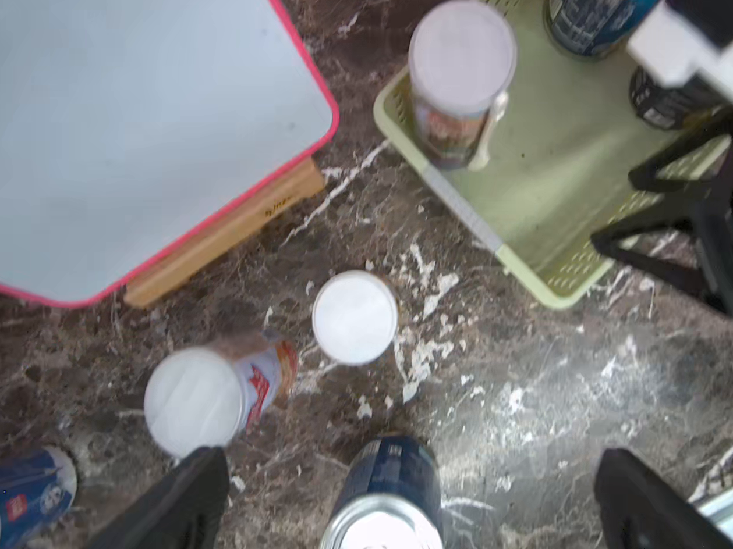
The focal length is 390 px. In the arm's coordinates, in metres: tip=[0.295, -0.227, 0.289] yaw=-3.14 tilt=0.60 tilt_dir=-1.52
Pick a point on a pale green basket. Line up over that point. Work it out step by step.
Pale green basket: at (552, 188)
Spot straight below the gripper: (421, 342)
Offset right in the picture: about 0.126 m
Offset up in the picture: about 0.136 m
Picture right, in the arm's axes = (cos(yaw), sin(yaw)) = (cos(-3.14), sin(-3.14)) = (-1.000, -0.002)
Picture up, in the arm's axes = (-sin(yaw), cos(yaw)) = (0.002, -1.000)
Move = offset right * picture right + offset up * picture up = 0.126 * (-1.000, -0.002) + 0.136 * (0.002, -1.000) = (-0.126, -0.136) m
Target = tip + move = (0.295, -0.227) + (-0.126, -0.136) = (0.169, -0.363) m
Length of the move = sqrt((-0.126)^2 + (-0.136)^2) = 0.185 m
Lined up before moving (within 0.02 m)? 0.185 >= 0.02, so no
